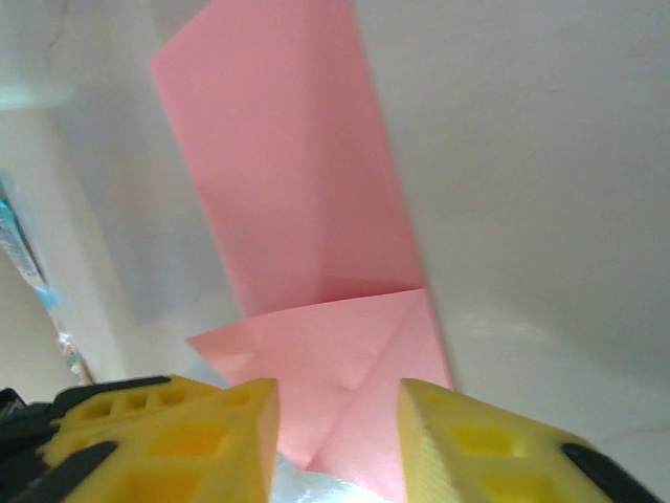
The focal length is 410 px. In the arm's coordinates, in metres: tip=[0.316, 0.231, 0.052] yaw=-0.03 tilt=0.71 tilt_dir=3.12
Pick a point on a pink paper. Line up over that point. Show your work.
Pink paper: pixel (338, 356)
Going straight down, the gripper lands at: (424, 322)
Error right in the picture ≈ -0.033 m
Error up in the picture ≈ -0.033 m
Picture right, in the arm's axes = (cos(yaw), sin(yaw)) = (cos(-0.03), sin(-0.03)) = (1.000, -0.030)
Picture up, in the arm's axes = (-sin(yaw), cos(yaw)) = (0.030, 1.000)
Move = error right · picture right + error up · picture up = -0.033 · (1.000, -0.030) + (-0.033) · (0.030, 1.000) = (-0.034, -0.032) m
New position = tip + move = (0.316, 0.231) + (-0.034, -0.032) = (0.282, 0.199) m
Distance to move = √((-0.034)² + (-0.032)²) = 0.047 m
Lined up to begin with (within 0.02 m)? 0.047 ≥ 0.02, so no
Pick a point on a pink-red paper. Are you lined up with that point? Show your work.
Pink-red paper: pixel (266, 91)
Going straight down, the gripper lands at: (424, 322)
Error right in the picture ≈ -0.060 m
Error up in the picture ≈ 0.059 m
Picture right, in the arm's axes = (cos(yaw), sin(yaw)) = (cos(-0.03), sin(-0.03)) = (1.000, -0.030)
Picture up, in the arm's axes = (-sin(yaw), cos(yaw)) = (0.030, 1.000)
Move = error right · picture right + error up · picture up = -0.060 · (1.000, -0.030) + 0.059 · (0.030, 1.000) = (-0.058, 0.061) m
New position = tip + move = (0.316, 0.231) + (-0.058, 0.061) = (0.258, 0.292) m
Distance to move = √((-0.058)² + 0.061²) = 0.084 m
Lined up (within 0.02 m)? 0.084 ≥ 0.02, so no
